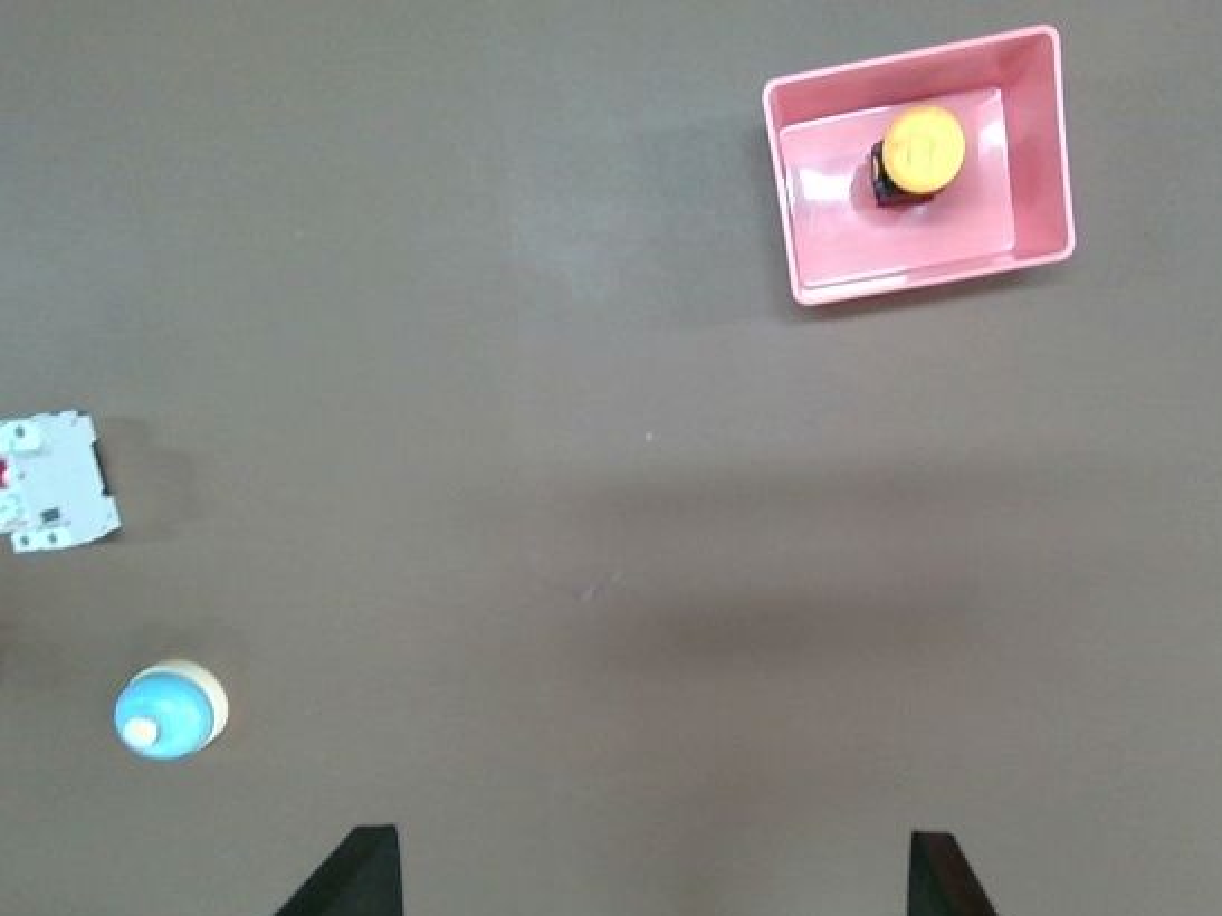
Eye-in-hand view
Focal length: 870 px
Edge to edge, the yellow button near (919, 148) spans 39 mm.
